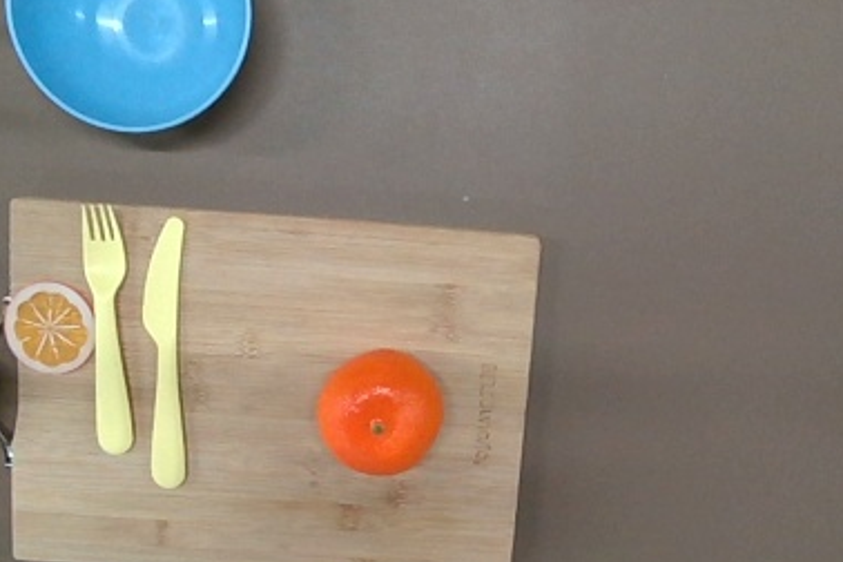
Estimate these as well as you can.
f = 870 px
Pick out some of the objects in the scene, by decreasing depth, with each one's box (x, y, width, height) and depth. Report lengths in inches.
yellow knife: [143, 216, 44, 272]; 21.3 in
orange slice: [4, 281, 90, 94]; 21.3 in
yellow fork: [83, 205, 51, 250]; 21.0 in
orange tangerine: [317, 348, 127, 127]; 19.7 in

